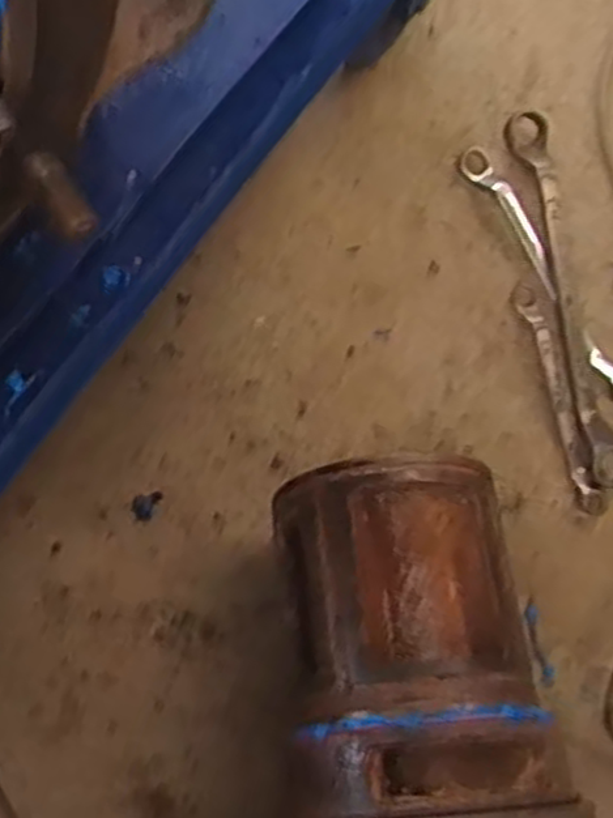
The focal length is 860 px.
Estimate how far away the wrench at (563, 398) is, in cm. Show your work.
Edges: (522, 281), (598, 513)
Actual span across the line of sight ≈ 19.9 cm
Span in pixels = √((598 − 522)² + (513 − 281)²) = 244 px
Depth = focal length × actual span ÷ span in pixels = 860 × 19.9 ÷ 244 = 70.1 cm
